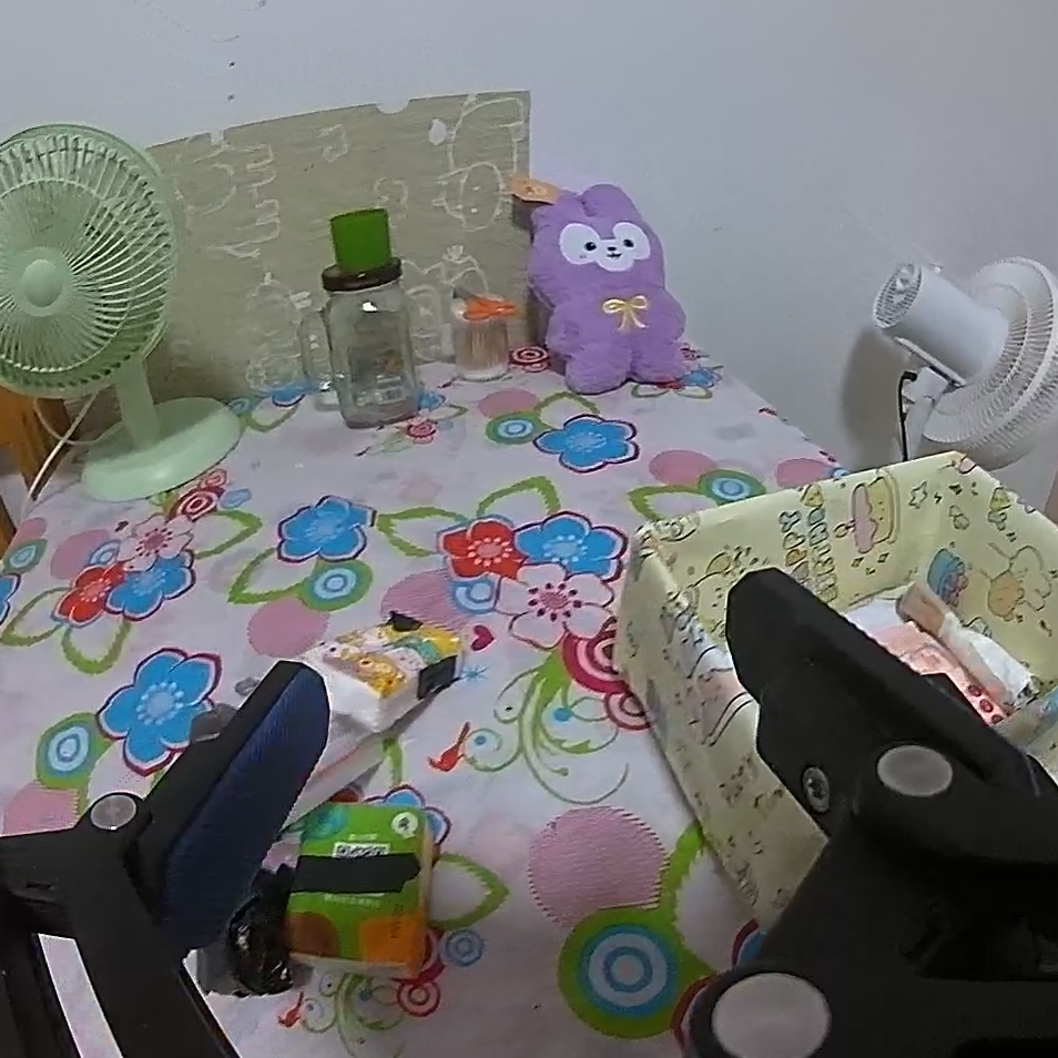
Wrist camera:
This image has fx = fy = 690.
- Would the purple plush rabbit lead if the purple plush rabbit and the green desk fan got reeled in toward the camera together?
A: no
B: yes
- A: no
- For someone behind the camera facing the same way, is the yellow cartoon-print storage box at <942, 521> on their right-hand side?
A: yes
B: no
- A: yes
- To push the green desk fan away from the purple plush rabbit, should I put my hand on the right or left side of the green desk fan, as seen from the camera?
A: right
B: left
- A: right
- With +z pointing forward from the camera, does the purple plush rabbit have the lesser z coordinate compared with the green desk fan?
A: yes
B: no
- B: no
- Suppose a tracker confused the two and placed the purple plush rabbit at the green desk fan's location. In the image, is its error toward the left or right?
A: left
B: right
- A: left
